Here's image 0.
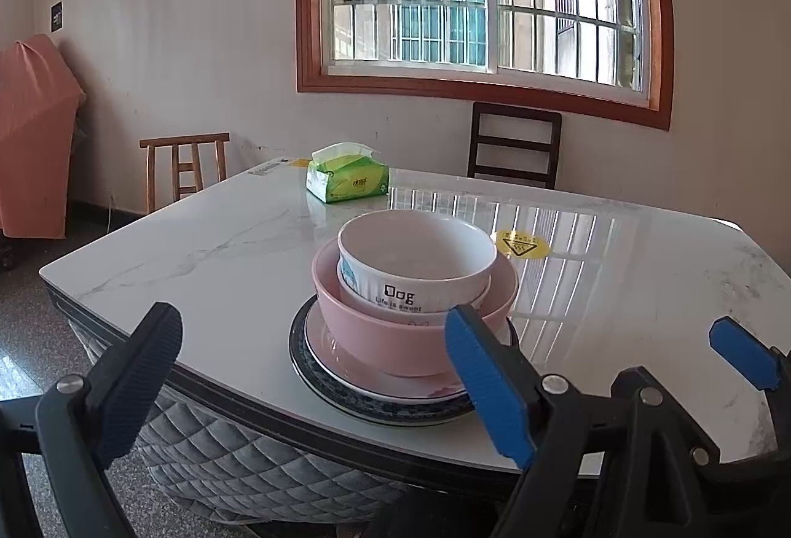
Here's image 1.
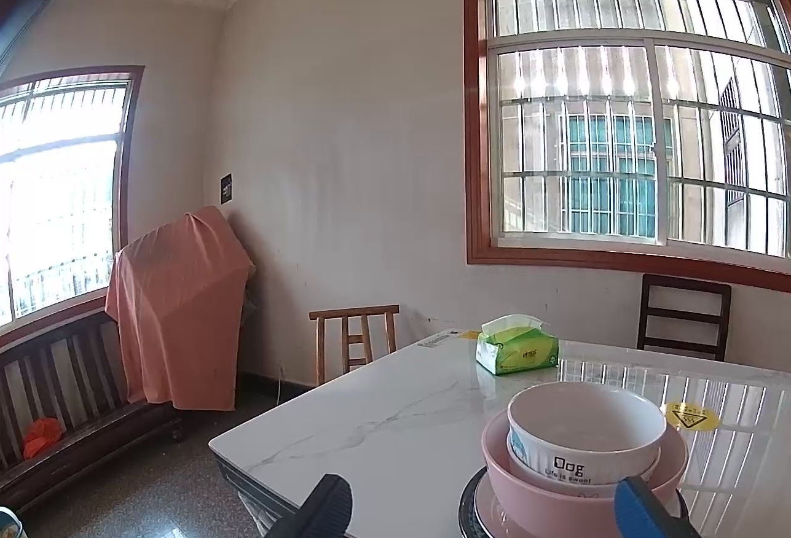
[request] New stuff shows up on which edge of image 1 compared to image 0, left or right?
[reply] Left.
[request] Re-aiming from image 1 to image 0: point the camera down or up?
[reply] Down.
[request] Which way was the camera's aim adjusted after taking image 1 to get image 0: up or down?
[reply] Down.
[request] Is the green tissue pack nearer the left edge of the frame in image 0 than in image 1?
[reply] Yes.
